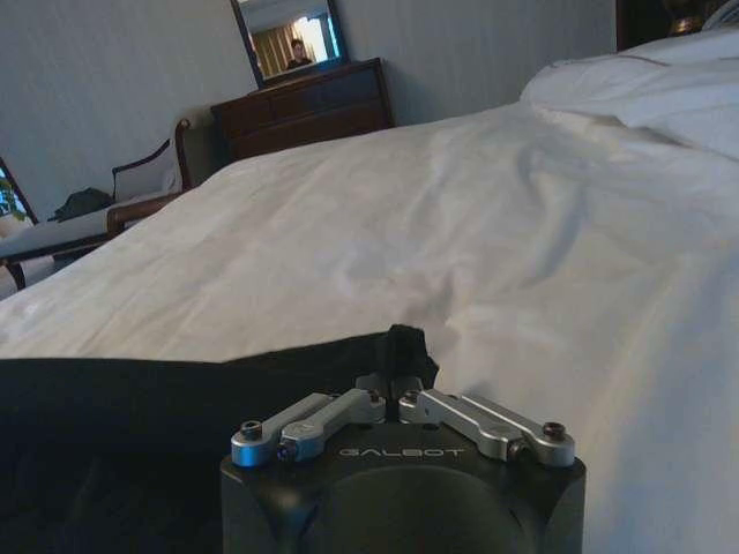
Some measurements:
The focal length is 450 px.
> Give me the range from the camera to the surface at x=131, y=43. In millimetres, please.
3301
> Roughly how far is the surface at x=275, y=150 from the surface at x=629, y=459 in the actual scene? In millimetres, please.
3071
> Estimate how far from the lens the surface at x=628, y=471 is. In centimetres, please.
21.0
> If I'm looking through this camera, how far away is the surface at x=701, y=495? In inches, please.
7.7
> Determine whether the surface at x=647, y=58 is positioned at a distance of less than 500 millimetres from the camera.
No.
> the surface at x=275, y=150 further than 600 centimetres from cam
No.
